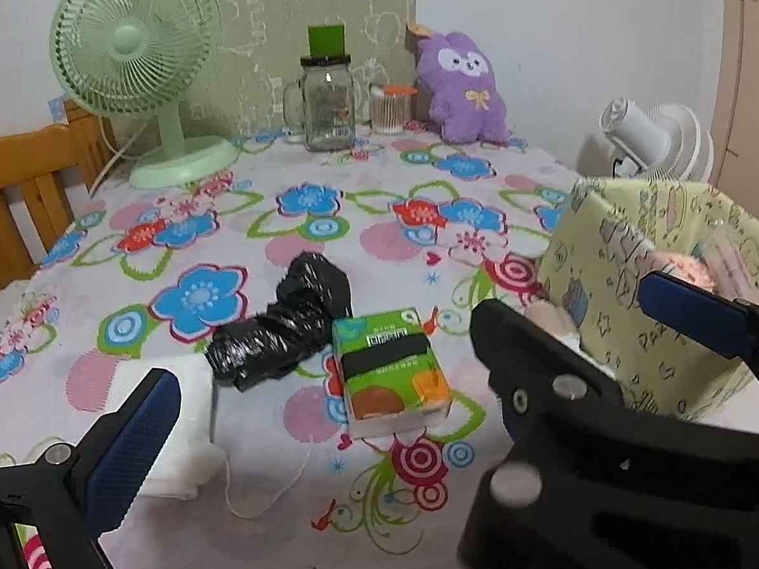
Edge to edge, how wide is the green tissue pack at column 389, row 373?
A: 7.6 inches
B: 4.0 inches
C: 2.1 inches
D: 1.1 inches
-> C
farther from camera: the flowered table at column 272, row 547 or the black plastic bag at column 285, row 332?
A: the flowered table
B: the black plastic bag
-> B
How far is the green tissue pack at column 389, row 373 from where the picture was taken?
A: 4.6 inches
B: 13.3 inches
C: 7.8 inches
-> C
